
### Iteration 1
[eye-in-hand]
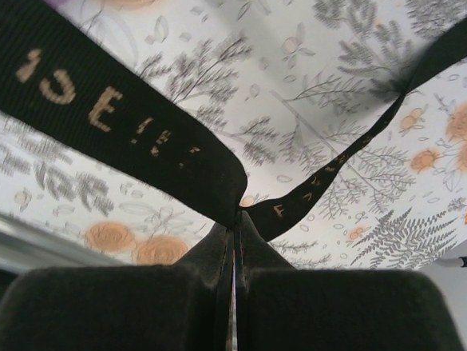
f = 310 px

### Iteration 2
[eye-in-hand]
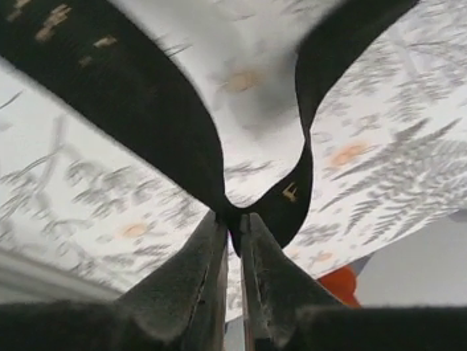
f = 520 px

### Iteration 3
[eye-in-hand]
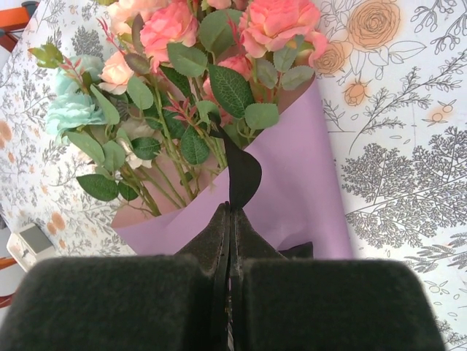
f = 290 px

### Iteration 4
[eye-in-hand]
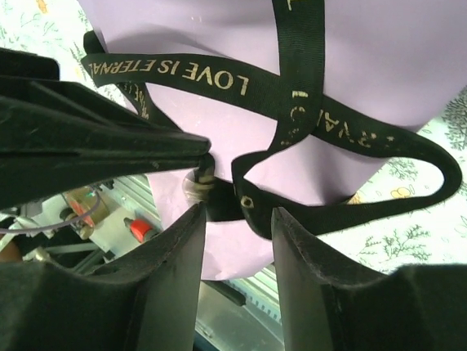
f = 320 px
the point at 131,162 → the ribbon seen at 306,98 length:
9.6 cm
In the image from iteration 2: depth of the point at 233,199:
22.7 cm
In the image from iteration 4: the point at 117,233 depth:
76.2 cm
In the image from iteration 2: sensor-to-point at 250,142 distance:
19.5 cm
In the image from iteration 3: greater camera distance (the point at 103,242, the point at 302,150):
the point at 103,242
